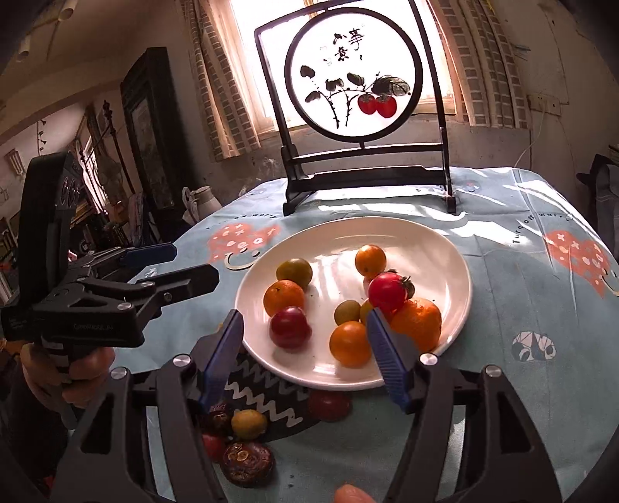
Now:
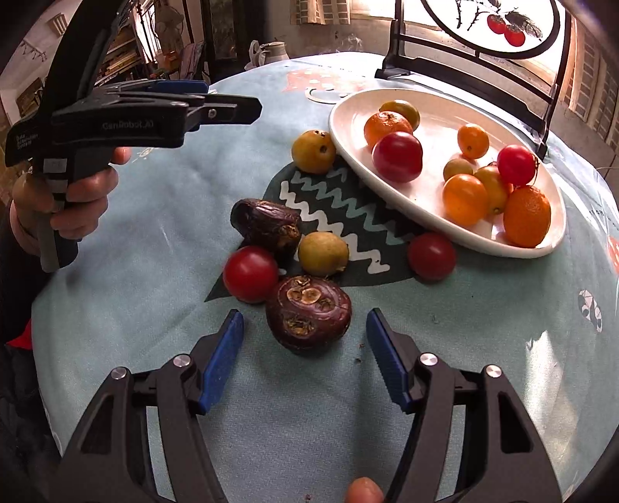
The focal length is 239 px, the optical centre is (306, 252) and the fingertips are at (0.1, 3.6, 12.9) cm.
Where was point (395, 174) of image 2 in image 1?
[290, 344]
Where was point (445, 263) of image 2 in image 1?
[339, 409]
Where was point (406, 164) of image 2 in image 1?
[296, 334]
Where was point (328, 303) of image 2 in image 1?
[253, 459]
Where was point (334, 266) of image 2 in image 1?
[256, 432]
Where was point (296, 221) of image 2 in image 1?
[223, 408]
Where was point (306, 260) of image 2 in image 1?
[237, 432]
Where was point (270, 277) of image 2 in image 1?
[218, 446]
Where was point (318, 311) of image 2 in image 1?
[248, 464]
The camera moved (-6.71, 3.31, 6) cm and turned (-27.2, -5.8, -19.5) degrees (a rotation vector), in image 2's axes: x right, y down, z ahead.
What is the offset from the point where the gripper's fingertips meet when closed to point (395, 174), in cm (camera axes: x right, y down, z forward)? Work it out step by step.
Same point in image 1: (290, 344)
Lens distortion: too large to triangulate
Depth ≈ 15.6 cm
Right of the camera ≈ 6.3 cm
Down from the camera ≈ -5.6 cm
Offset = (right, down, depth) − fingertips = (6.3, -5.6, 15.6) − (0.1, 3.6, 12.9) = (6.2, -9.2, 2.7) cm
Between the fingers? no
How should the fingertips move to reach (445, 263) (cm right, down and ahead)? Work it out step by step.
Same point in image 1: (339, 409)
Lens distortion: too large to triangulate
Depth ≈ 11.8 cm
Right of the camera ≈ 7.8 cm
Down from the camera ≈ 0.6 cm
Offset = (right, down, depth) − fingertips = (7.8, 0.6, 11.8) − (0.1, 3.6, 12.9) = (7.7, -3.0, -1.1) cm
Between the fingers? no
